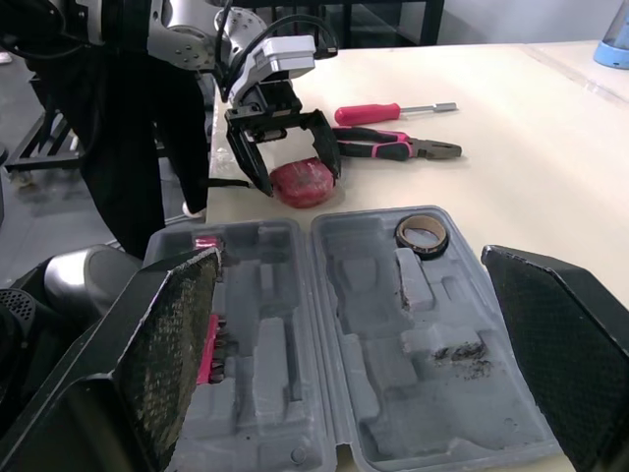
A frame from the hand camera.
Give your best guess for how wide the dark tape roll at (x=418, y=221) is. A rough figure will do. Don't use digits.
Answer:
Forty-two millimetres.
